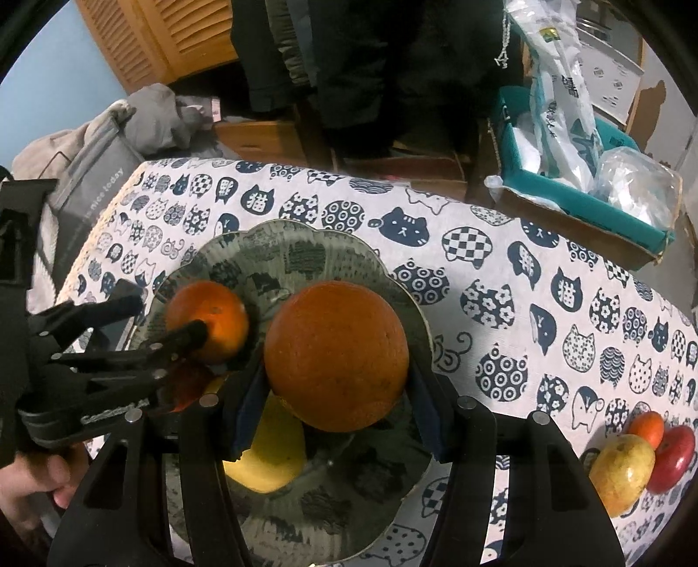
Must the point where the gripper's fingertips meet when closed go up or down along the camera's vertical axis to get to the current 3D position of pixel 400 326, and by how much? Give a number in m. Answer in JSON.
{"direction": "up", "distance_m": 0.019}

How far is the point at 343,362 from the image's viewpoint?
0.088 meters

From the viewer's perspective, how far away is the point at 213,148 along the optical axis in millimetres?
696

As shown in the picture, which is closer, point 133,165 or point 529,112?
point 529,112

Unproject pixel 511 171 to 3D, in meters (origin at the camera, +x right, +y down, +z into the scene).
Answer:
(0.217, -0.138, 0.263)

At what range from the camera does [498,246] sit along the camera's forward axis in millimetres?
171

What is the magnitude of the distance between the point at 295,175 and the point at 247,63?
13.71 inches

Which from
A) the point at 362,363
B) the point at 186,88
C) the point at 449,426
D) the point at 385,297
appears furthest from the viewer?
the point at 186,88

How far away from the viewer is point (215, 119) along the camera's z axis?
26.22 inches

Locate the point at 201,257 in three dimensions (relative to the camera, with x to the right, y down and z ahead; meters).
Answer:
(-0.116, -0.021, 0.208)

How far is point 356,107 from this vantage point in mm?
353

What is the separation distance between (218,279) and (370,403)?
0.192 m

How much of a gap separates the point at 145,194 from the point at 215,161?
148 millimetres

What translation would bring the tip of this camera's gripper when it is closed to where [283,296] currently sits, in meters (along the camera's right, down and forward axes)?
(-0.045, -0.025, 0.090)

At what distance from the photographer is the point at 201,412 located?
66 mm

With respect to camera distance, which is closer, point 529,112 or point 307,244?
point 307,244

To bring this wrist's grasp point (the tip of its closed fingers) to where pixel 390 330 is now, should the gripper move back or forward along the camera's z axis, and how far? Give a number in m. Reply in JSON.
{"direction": "back", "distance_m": 0.033}

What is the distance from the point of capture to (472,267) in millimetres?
174

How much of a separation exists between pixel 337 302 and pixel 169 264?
257 mm

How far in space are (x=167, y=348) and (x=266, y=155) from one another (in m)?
0.728

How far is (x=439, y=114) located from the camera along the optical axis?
406mm

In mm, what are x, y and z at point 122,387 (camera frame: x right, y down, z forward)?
(-93, 45, 82)

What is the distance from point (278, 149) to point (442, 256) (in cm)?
64.5

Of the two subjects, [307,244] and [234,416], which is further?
[307,244]

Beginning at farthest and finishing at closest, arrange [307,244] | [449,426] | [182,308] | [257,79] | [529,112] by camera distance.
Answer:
[257,79] > [529,112] > [307,244] > [182,308] > [449,426]

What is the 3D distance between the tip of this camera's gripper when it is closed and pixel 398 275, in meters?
0.079

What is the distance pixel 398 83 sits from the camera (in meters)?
0.369
